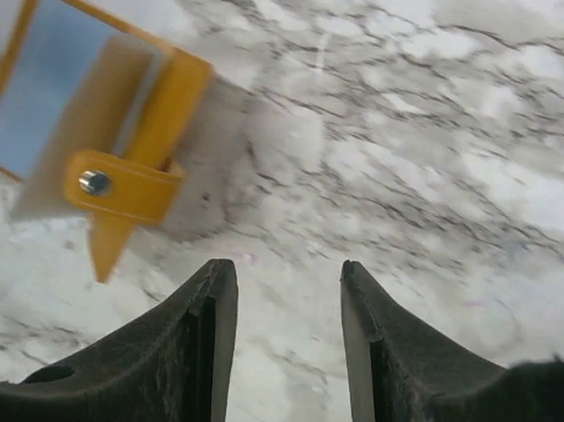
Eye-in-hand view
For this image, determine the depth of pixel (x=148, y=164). 22.2 centimetres
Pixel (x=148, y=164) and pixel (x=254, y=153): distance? 6.5 centimetres
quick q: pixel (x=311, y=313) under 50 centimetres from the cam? yes
